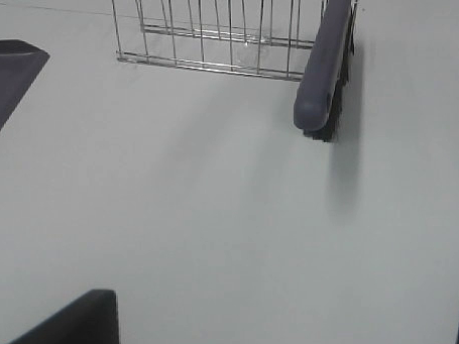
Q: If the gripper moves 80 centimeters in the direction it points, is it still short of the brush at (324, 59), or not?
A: No
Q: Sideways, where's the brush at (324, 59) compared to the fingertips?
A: 39 millimeters right or so.
